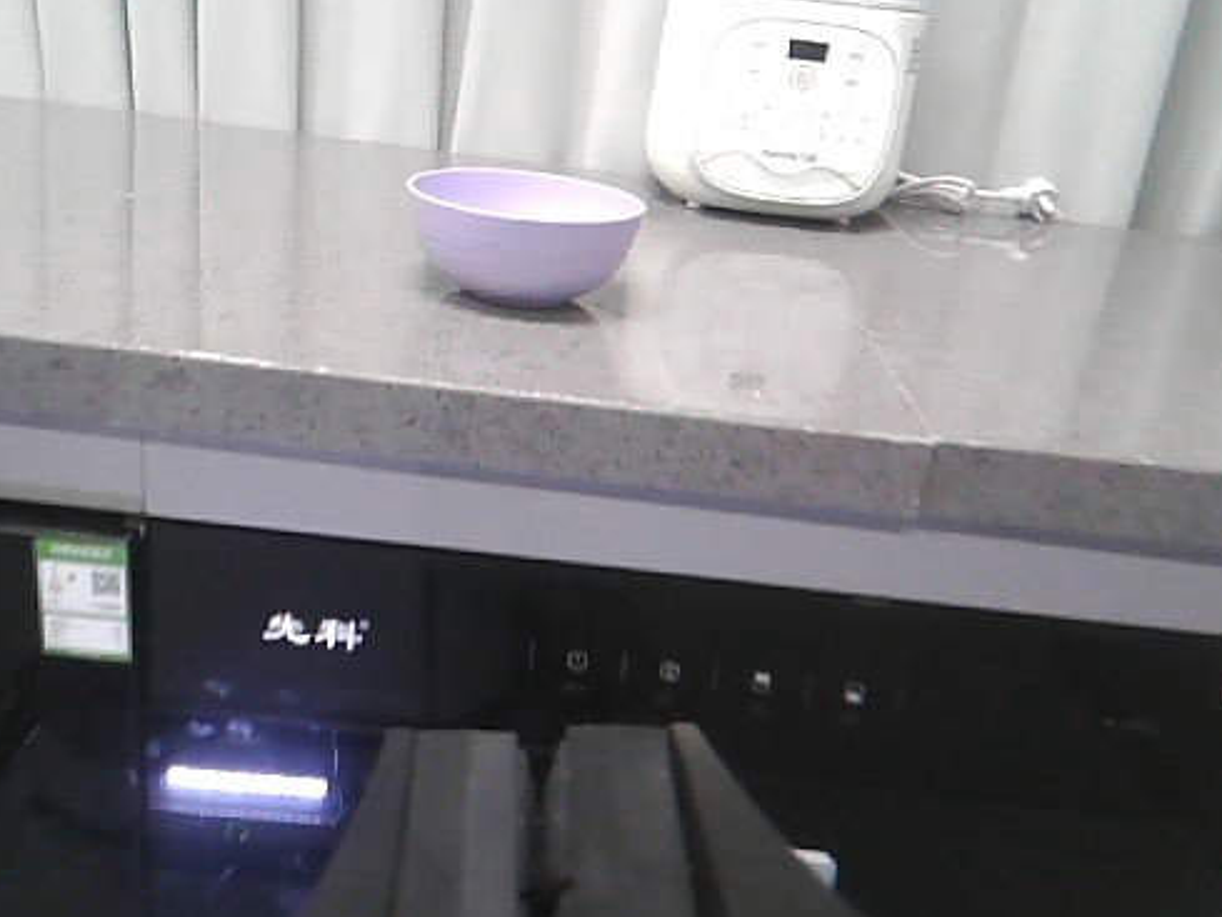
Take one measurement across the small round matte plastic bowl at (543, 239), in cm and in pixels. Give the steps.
Physical size ≈ 11.4 cm
Opposite edges: (419, 228), (628, 247)
Apparent size = sqrt((628 - 419)^2 + (247 - 228)^2) = 210 px
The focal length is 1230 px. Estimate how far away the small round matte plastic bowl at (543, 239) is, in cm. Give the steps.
Distance = focal length * physical size / apparent size = 1230 * 11.4 / 210 = 66.8 cm
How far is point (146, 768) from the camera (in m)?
0.665
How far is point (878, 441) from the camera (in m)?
0.566
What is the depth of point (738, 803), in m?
0.103
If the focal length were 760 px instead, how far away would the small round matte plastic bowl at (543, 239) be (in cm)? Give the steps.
Distance = focal length * physical size / apparent size = 760 * 11.4 / 210 = 41.3 cm
